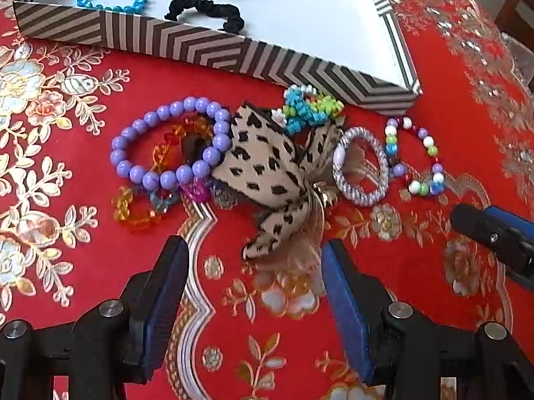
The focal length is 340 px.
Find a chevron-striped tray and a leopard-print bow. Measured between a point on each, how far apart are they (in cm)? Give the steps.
Chevron-striped tray: at (319, 4), depth ~ 33.2 cm
Leopard-print bow: at (280, 175), depth ~ 17.4 cm
Difference in the image plane ~ 19.3 cm
Depth difference = 33.2 - 17.4 = 15.8 cm
Total distance = sqrt(difference in the image plane**2 + depth difference**2) = sqrt(19.3**2 + 15.8**2) = 24.9 cm
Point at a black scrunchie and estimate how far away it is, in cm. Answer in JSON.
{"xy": [235, 23], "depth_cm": 25.7}
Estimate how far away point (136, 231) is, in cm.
17.4
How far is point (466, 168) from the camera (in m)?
0.277
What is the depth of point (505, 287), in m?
0.225
